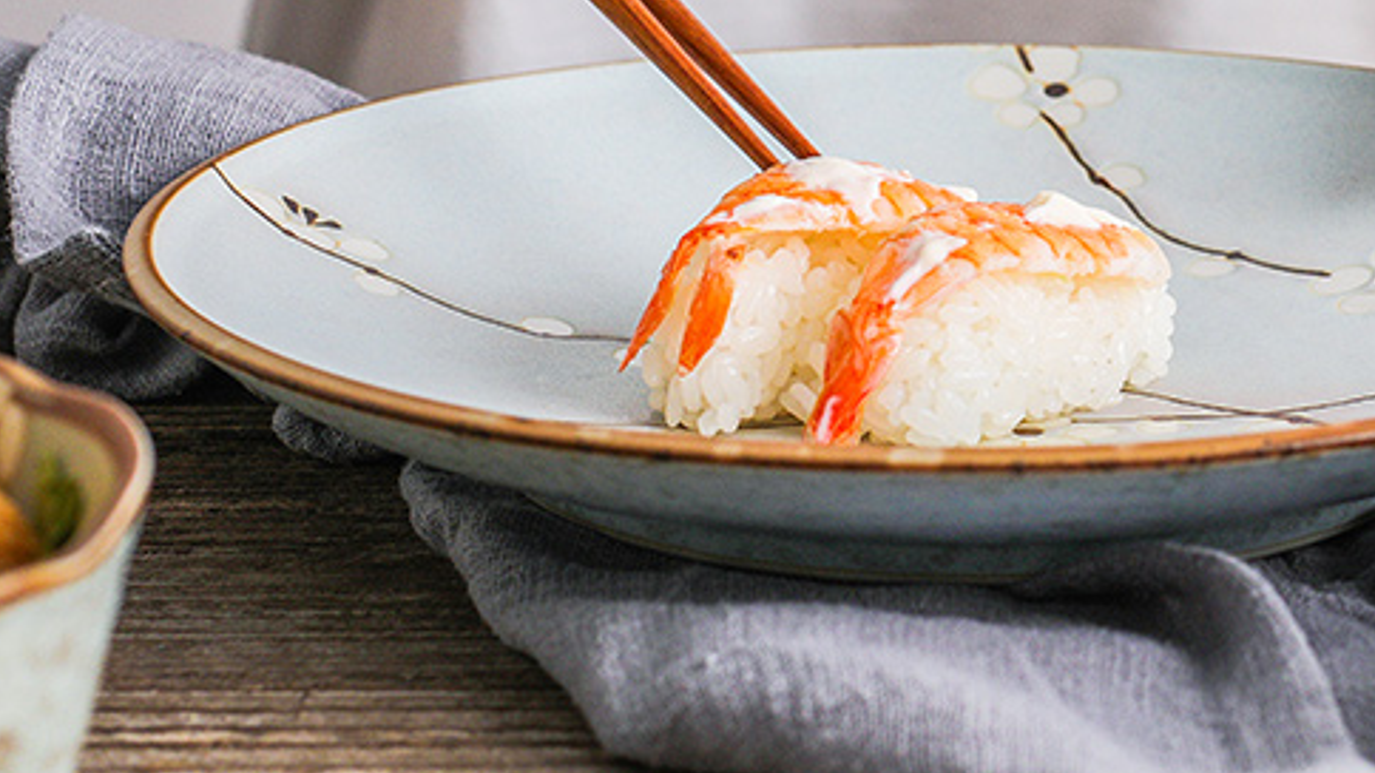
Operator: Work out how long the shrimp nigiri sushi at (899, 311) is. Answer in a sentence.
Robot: It's 79 millimetres long.
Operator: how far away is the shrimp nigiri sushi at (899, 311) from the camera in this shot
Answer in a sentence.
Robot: It's 530 millimetres away.
